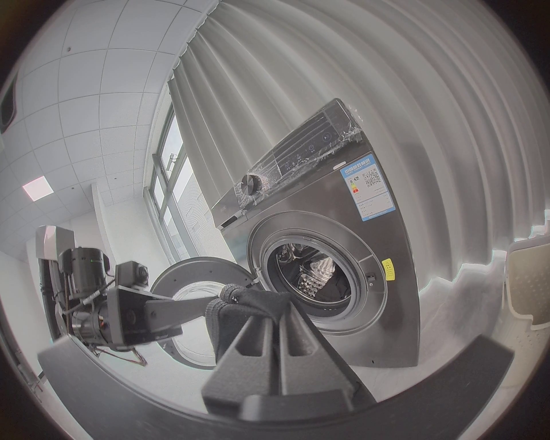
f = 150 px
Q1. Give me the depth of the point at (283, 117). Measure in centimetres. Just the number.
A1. 78.3

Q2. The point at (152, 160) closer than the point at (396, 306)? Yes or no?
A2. no

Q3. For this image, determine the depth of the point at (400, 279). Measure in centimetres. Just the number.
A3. 24.4

